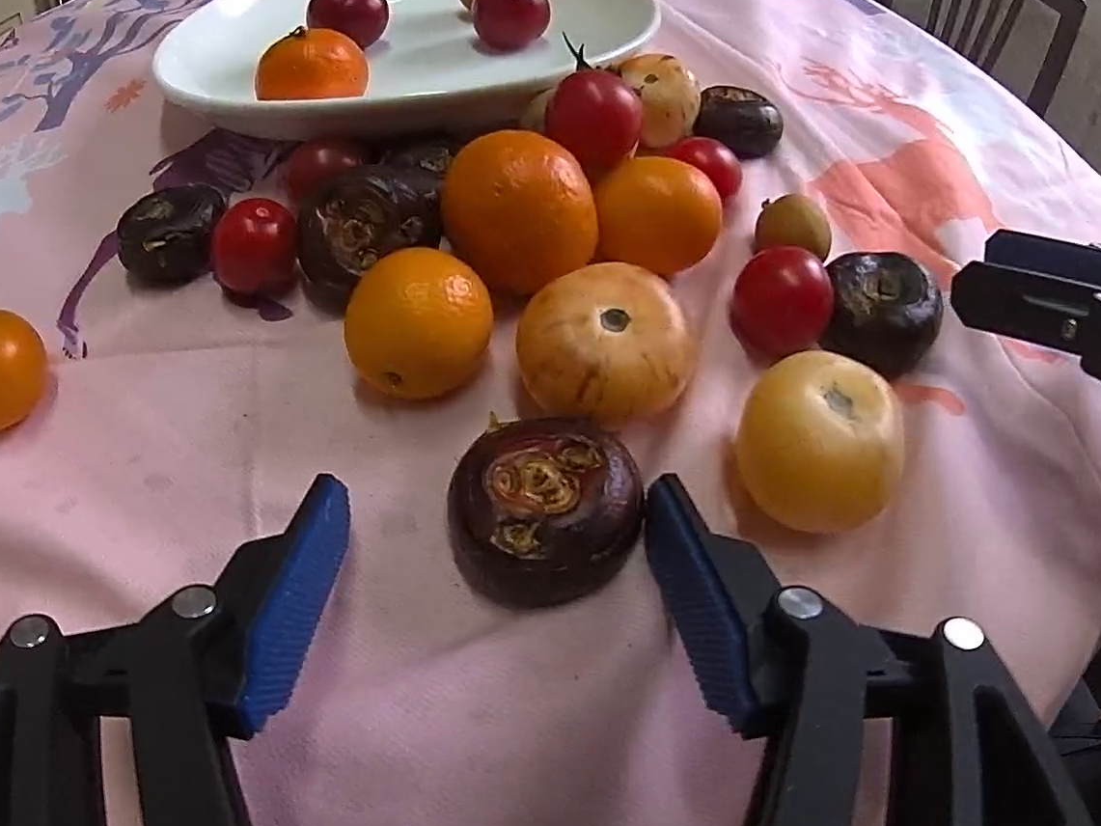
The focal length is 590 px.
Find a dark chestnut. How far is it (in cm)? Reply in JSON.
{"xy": [544, 523], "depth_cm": 11.0}
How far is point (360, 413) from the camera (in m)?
0.150
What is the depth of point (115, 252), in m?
0.196
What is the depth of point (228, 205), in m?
0.209
